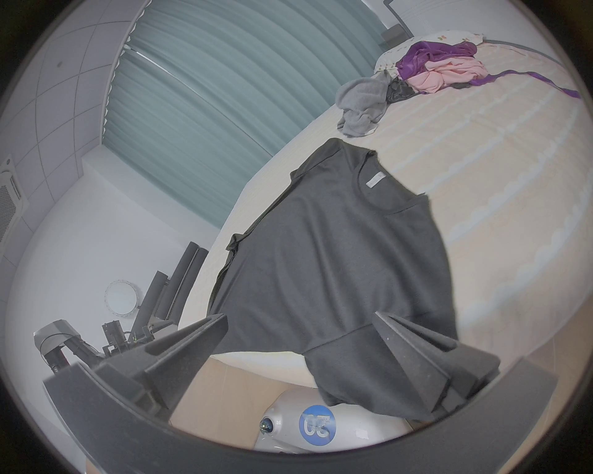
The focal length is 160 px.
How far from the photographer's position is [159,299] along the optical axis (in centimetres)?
160.6

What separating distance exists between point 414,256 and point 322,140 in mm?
604

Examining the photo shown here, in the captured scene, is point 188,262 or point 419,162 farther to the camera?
point 188,262

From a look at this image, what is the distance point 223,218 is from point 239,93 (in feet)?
5.848

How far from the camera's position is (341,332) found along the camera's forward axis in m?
0.151

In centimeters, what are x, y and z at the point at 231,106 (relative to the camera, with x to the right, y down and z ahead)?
(-64.2, -130.0, 125.3)

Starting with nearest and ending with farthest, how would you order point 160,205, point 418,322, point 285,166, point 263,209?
point 418,322 → point 263,209 → point 285,166 → point 160,205

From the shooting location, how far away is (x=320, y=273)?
22.7cm

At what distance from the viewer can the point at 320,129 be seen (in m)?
0.724

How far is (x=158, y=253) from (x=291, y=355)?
254.2cm

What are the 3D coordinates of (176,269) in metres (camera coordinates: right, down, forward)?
(-1.671, 0.451, 1.893)

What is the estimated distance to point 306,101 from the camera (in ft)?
3.971

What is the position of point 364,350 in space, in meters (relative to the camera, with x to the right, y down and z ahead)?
(0.064, 0.106, 0.123)

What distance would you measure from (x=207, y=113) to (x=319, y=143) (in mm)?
1553

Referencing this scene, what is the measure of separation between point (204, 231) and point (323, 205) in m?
2.659

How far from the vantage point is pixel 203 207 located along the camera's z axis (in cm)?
229.3

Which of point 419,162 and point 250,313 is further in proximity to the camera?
point 250,313

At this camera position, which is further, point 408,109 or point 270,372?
point 408,109

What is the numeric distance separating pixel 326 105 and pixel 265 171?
89.6cm

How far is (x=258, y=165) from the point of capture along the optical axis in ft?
5.692

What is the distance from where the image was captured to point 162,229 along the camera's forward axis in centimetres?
194.9

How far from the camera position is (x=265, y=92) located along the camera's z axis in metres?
1.161

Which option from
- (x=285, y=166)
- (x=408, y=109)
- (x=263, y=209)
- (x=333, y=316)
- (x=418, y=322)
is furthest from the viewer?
(x=285, y=166)
